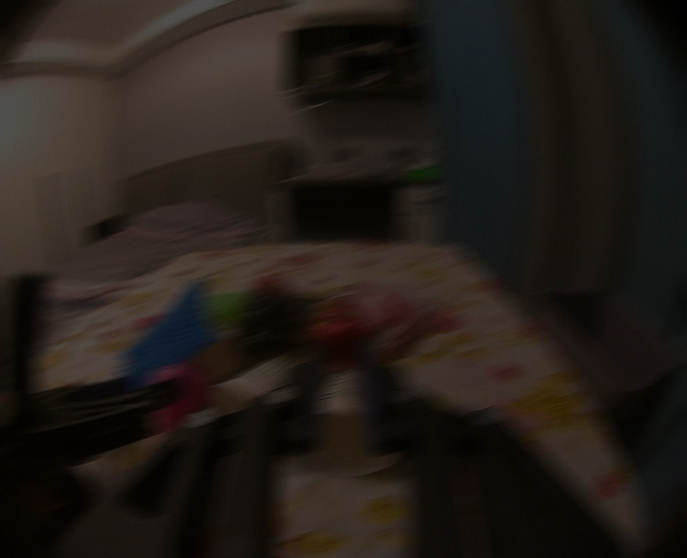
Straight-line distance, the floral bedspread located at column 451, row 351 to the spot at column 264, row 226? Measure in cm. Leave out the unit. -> 161
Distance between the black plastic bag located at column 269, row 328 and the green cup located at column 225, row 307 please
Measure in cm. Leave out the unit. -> 16
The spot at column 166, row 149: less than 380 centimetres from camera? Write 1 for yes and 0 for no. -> 1
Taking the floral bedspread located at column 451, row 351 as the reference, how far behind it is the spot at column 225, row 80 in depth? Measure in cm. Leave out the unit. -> 133
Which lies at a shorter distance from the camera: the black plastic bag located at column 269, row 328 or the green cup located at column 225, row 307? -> black plastic bag
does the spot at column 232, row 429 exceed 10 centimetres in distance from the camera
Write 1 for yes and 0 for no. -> 0
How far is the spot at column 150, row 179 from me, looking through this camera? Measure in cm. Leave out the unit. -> 180
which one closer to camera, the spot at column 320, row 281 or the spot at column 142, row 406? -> spot at column 142, row 406
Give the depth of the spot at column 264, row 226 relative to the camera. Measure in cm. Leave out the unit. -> 170
